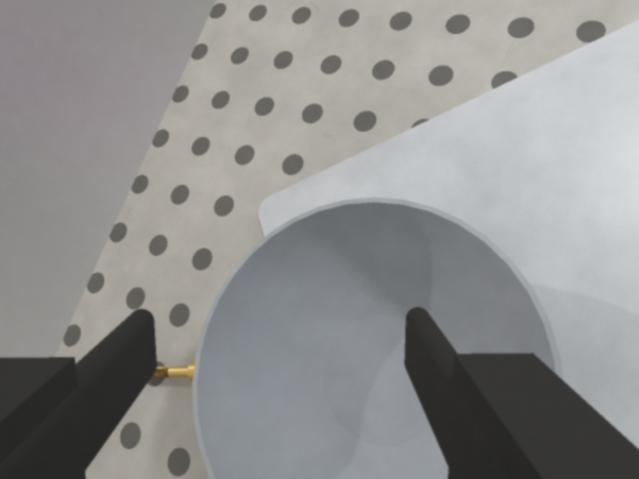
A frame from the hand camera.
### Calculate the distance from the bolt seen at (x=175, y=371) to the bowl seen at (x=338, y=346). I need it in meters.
roughly 0.122 meters

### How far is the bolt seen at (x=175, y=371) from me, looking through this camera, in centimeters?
roughly 35.1 centimeters

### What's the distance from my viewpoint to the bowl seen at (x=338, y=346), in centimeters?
roughly 32.2 centimeters

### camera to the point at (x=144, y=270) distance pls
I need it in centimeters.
roughly 40.2 centimeters

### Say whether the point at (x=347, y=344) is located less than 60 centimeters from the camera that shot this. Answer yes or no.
yes

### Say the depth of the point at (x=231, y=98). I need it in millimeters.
roughly 428 millimeters

